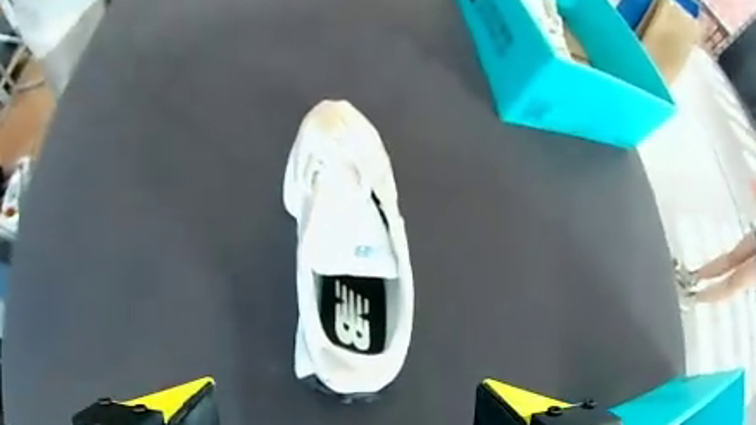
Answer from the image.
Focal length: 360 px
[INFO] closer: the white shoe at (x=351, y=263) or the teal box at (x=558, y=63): the white shoe
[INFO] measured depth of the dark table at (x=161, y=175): 36.3 cm
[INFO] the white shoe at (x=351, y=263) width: 8.9 cm
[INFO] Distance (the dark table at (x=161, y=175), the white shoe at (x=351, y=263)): 25.2 cm
